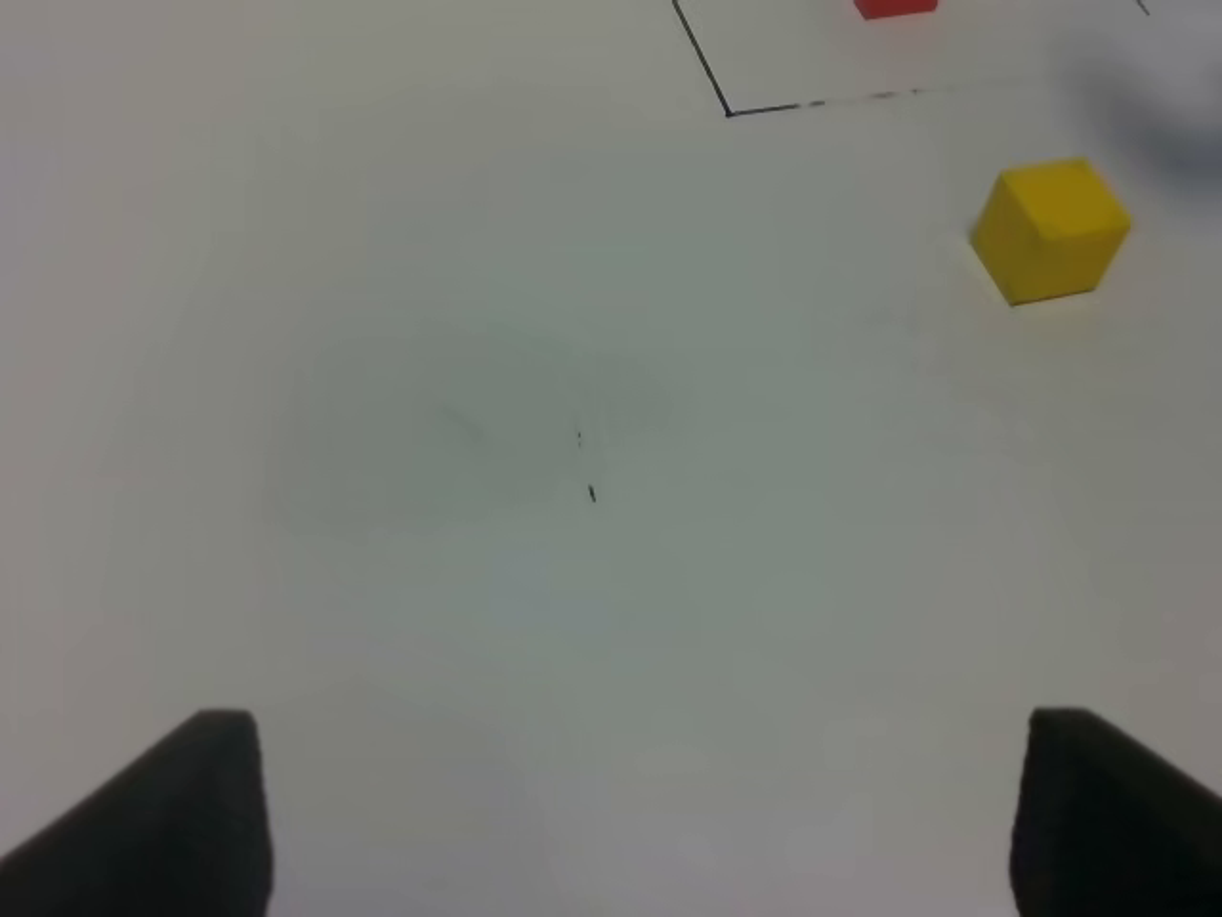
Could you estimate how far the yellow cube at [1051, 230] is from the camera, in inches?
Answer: 17.5 inches
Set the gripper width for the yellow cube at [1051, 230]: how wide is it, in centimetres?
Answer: 6.0 centimetres
